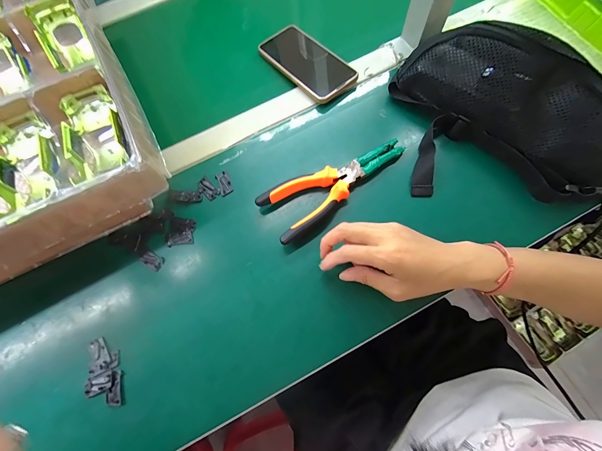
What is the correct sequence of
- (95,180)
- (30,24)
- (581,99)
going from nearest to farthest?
(95,180) < (581,99) < (30,24)

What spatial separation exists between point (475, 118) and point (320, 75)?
0.49m

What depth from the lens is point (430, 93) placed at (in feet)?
1.18

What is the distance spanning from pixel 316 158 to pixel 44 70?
36.5cm

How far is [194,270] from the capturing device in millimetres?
333

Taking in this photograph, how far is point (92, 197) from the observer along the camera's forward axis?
27.0 cm

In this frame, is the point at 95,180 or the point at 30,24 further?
the point at 30,24

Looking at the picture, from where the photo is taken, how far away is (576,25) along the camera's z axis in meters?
0.42

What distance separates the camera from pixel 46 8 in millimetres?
354

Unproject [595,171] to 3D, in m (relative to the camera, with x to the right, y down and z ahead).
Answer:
(0.338, -0.062, 0.318)

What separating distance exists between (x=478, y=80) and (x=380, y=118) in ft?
0.39

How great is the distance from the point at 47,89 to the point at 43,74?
8.4 cm

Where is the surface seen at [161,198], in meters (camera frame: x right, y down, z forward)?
(-0.183, -0.035, 0.363)

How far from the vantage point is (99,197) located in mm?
273

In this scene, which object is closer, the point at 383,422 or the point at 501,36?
the point at 501,36

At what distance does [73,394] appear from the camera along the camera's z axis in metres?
0.30

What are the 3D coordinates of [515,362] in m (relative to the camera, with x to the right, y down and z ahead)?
(0.357, 0.229, 0.463)

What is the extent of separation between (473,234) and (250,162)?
1.089 ft

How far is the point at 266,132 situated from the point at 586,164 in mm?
389

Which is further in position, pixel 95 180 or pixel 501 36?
pixel 501 36

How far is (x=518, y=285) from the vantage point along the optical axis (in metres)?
0.27

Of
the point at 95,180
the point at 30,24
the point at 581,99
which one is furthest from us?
the point at 30,24

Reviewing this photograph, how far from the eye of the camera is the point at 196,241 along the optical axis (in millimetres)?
345
